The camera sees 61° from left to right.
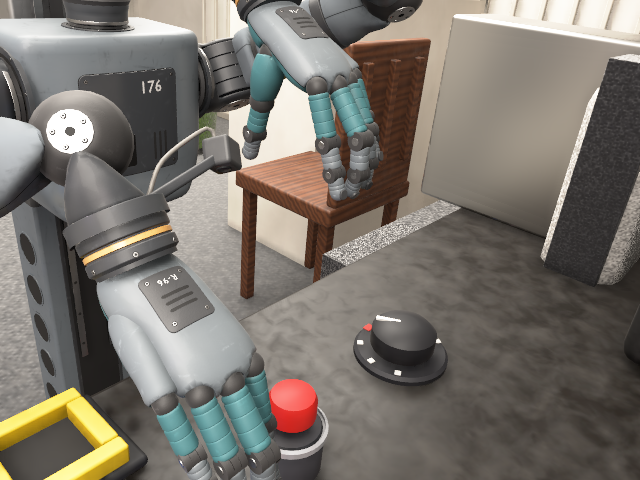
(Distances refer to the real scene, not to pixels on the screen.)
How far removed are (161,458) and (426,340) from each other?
33.3 centimetres

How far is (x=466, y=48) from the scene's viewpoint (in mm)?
1070

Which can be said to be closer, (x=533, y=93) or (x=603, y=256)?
(x=603, y=256)

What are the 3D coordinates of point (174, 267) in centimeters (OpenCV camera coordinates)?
(-9.3, 1.8, 35.1)

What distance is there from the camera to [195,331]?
330mm

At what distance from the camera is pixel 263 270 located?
2.318 meters

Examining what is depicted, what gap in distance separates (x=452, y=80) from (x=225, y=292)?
1.326 meters

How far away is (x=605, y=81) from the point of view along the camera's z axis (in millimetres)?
827

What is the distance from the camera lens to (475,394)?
2.186ft

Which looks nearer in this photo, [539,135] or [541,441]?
[541,441]

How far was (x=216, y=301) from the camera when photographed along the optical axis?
354 mm

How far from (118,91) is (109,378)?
586mm

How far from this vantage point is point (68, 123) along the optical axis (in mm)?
321

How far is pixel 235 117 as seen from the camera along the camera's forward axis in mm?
2394

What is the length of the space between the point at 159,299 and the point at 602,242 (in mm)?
797

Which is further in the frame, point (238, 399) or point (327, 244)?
point (327, 244)

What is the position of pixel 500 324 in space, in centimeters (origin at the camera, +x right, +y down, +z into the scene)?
(26.5, 12.4, 80.5)

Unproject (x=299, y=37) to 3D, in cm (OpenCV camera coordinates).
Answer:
(-1.7, -16.4, 44.5)

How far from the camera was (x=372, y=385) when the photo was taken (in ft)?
2.179

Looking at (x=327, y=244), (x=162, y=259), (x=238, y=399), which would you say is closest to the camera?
(x=238, y=399)

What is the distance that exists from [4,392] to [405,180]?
4.639 ft

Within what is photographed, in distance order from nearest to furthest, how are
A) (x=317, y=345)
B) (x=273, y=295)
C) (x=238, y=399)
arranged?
1. (x=238, y=399)
2. (x=317, y=345)
3. (x=273, y=295)

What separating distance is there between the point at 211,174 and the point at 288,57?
288.1 cm
